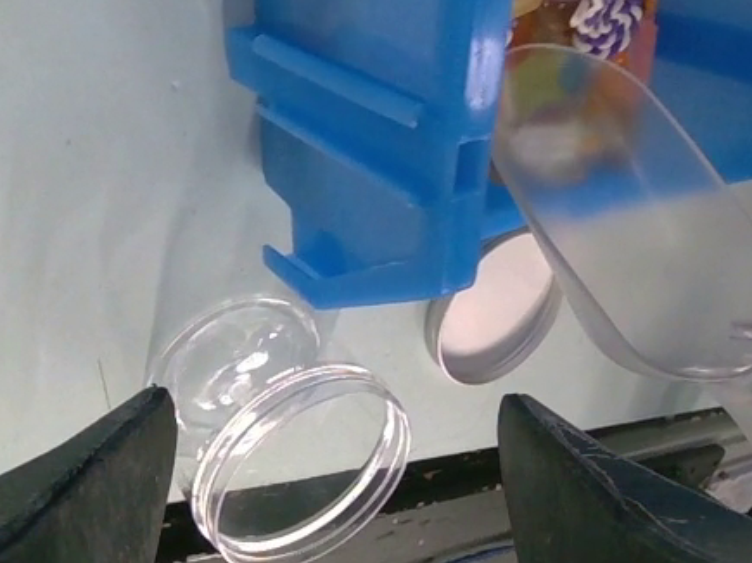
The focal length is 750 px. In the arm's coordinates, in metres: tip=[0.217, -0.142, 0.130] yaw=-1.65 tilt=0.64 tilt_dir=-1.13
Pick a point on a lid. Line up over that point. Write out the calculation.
Lid: at (488, 323)
Going straight down, the gripper lands at: (121, 193)
Gap right in the image ≈ 0.172 m
Gap up in the image ≈ -0.113 m
Image right, in the arm's axes = (cos(yaw), sin(yaw)) = (cos(-1.65), sin(-1.65)) = (-0.079, -0.997)
Image up, in the arm's axes = (-sin(yaw), cos(yaw)) = (0.997, -0.079)
Move = gap right × image right + gap up × image up = 0.172 × (-0.079, -0.997) + (-0.113) × (0.997, -0.079) = (-0.126, -0.163) m
Goal = tip + move = (0.217, -0.142) + (-0.126, -0.163) = (0.091, -0.305) m
Length of the move = √((-0.126)² + (-0.163)²) = 0.206 m
Lined up before the move (within 0.02 m)? 0.206 ≥ 0.02, so no
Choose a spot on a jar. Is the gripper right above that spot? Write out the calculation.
Jar: at (275, 505)
Going straight down, the gripper lands at: (121, 193)
Gap right in the image ≈ 0.049 m
Gap up in the image ≈ -0.175 m
Image right, in the arm's axes = (cos(yaw), sin(yaw)) = (cos(-1.65), sin(-1.65)) = (-0.079, -0.997)
Image up, in the arm's axes = (-sin(yaw), cos(yaw)) = (0.997, -0.079)
Move = gap right × image right + gap up × image up = 0.049 × (-0.079, -0.997) + (-0.175) × (0.997, -0.079) = (-0.178, -0.035) m
Goal = tip + move = (0.217, -0.142) + (-0.178, -0.035) = (0.039, -0.177) m
Length of the move = √((-0.178)² + (-0.035)²) = 0.181 m
Lined up (within 0.02 m)? 0.181 ≥ 0.02, so no
